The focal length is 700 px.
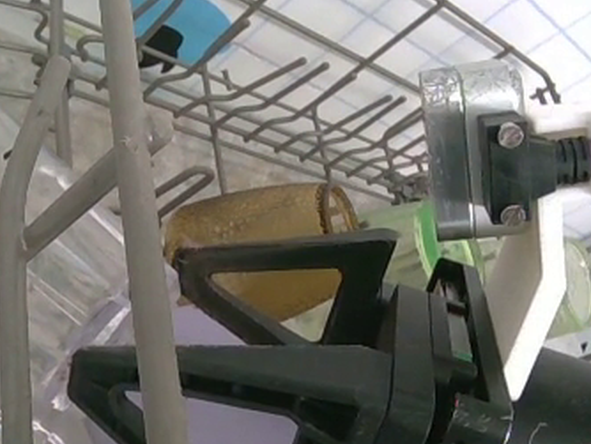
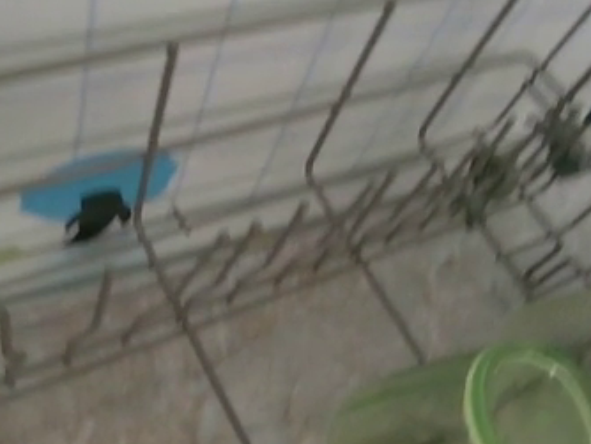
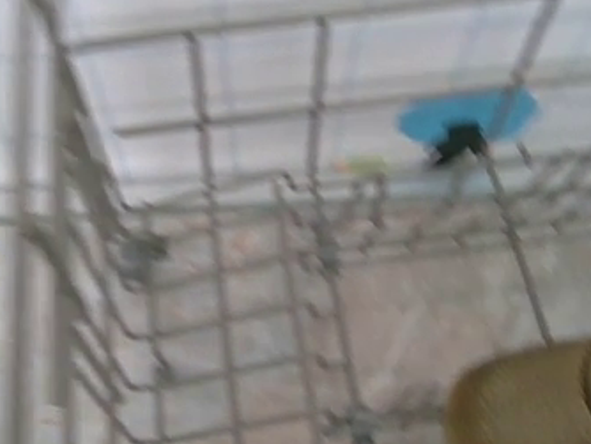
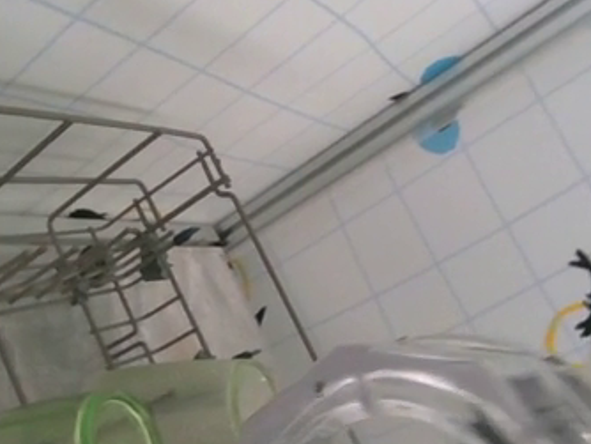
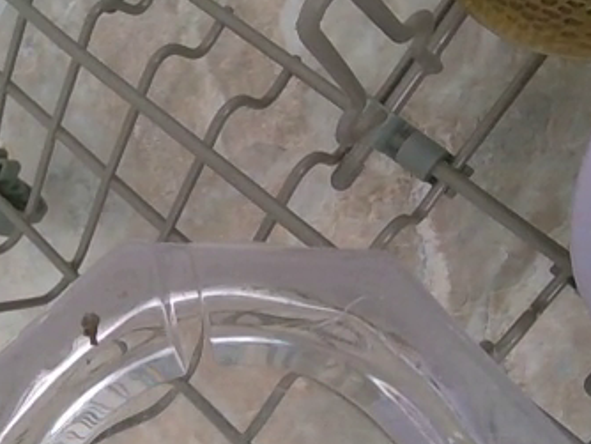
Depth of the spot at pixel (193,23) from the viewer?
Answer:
approx. 0.267m
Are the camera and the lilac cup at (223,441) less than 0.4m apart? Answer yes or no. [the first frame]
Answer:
yes
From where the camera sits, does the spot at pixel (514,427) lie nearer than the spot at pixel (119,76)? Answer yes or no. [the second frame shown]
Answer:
yes
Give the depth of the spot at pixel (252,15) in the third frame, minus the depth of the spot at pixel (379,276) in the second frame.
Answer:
-0.058m
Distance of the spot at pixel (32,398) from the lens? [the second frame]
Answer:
approx. 0.332m
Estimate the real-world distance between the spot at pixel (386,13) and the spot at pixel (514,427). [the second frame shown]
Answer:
approx. 0.221m
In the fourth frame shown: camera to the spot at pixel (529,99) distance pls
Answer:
approx. 0.735m
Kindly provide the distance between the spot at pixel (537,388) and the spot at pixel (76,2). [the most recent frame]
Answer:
approx. 0.232m
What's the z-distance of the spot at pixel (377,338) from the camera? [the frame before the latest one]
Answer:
approx. 0.798m
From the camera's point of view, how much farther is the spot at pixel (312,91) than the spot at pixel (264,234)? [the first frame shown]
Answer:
approx. 0.264m
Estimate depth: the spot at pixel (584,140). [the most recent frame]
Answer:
approx. 0.211m
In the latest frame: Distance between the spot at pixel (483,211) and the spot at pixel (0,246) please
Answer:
approx. 0.212m
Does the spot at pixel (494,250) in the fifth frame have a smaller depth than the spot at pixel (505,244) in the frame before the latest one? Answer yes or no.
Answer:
yes
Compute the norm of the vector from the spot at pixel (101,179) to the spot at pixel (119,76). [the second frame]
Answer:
approx. 0.076m
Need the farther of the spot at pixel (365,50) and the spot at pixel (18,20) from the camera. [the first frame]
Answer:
the spot at pixel (365,50)
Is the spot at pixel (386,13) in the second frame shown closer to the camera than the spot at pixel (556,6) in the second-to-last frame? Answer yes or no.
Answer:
yes
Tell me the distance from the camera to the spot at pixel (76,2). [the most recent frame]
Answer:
approx. 0.291m
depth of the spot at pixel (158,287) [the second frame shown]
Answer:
approx. 0.390m
